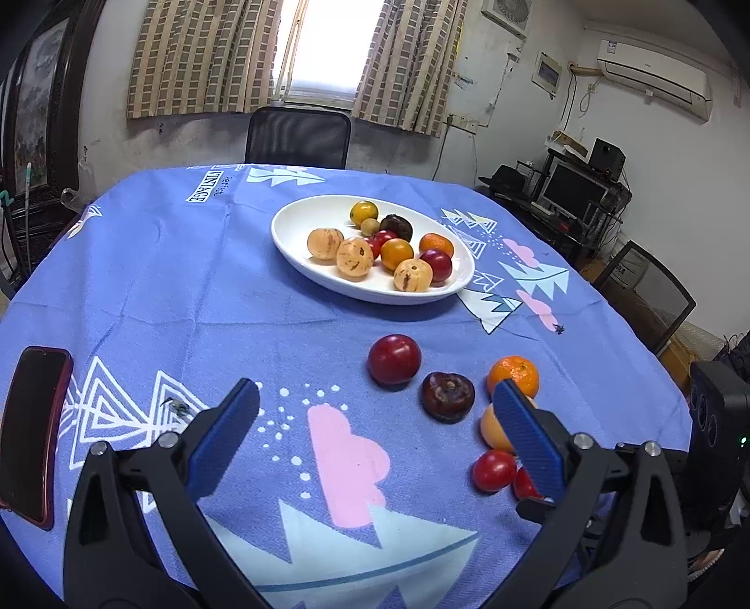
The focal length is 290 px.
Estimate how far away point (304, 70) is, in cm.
99.5
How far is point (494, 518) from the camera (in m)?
0.137
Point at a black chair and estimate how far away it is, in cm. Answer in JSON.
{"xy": [298, 136], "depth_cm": 101.5}
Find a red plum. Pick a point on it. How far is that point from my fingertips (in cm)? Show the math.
Where the fingertips would meet: pixel (374, 372), depth ~ 13.1 cm
Red plum: pixel (394, 360), depth ~ 20.4 cm
Forward = object depth - fingertip depth = 20.4 - 13.1 = 7.3 cm
Right of the fingertips ~ 1.4 cm
Down from the fingertips ~ 1.1 cm
Distance = sqrt(forward**2 + right**2 + down**2) = sqrt(7.3**2 + 1.4**2 + 1.1**2) = 7.5 cm
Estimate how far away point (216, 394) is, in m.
0.172
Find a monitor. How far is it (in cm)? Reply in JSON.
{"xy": [574, 190], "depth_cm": 138.5}
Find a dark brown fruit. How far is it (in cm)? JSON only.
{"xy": [448, 396], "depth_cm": 19.8}
